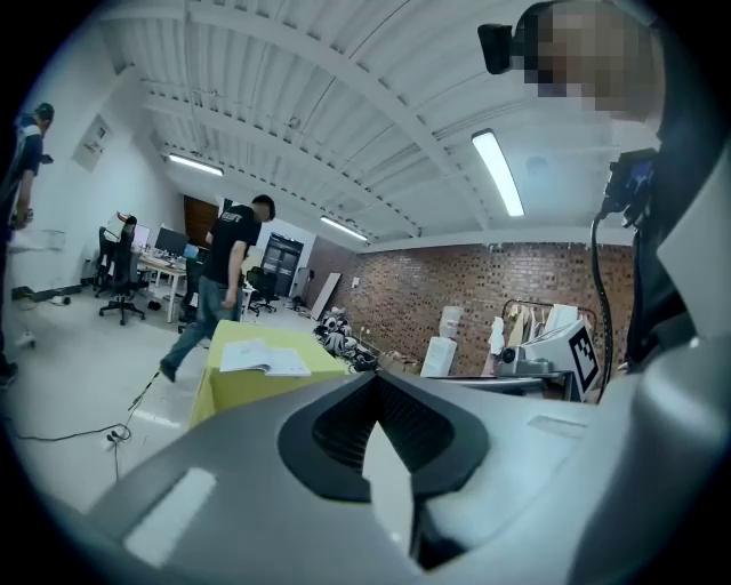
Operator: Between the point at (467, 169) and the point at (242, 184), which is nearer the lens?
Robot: the point at (467, 169)
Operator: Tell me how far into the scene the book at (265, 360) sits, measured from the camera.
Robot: ~1.9 ft
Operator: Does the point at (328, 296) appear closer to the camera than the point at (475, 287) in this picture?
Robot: nope
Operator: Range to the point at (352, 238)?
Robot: ~16.5 ft
